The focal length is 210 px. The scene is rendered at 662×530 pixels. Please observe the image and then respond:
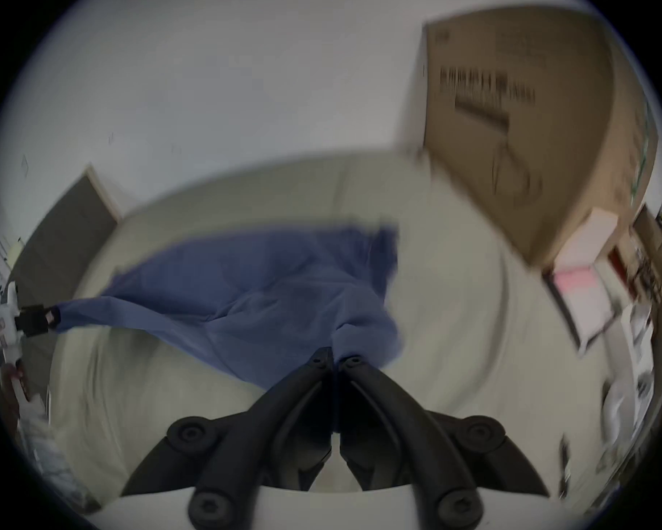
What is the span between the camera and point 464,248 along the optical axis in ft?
0.954

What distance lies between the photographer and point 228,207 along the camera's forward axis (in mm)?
456

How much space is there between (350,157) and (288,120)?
247 millimetres

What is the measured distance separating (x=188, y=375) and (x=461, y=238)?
1.517 feet

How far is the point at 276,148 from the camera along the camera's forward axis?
0.636 m

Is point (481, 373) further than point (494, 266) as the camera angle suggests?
No

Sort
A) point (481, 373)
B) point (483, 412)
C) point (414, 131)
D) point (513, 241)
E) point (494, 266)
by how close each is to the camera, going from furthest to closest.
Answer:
point (414, 131) > point (513, 241) > point (494, 266) > point (481, 373) > point (483, 412)

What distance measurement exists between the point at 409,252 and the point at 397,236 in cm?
3.9

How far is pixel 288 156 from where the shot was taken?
649 millimetres

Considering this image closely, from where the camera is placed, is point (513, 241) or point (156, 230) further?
point (156, 230)

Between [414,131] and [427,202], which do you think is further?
[414,131]

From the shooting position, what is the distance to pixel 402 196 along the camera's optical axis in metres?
0.401

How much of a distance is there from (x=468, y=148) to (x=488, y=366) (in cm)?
48.4

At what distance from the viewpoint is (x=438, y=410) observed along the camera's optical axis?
6.07 inches

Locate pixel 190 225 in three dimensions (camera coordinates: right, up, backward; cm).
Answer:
(-35.2, 9.9, -43.2)

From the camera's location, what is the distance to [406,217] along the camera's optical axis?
35.4cm

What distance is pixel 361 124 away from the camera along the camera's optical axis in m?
0.590

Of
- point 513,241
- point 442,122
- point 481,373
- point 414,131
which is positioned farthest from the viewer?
point 414,131

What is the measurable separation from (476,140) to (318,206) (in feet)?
1.331

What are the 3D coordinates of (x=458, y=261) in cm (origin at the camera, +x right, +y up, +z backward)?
(19.4, 0.6, -27.6)

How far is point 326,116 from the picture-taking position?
56.4 cm

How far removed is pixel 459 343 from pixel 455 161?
49.5 cm

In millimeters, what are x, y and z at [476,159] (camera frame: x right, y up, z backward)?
(342, 248, -365)
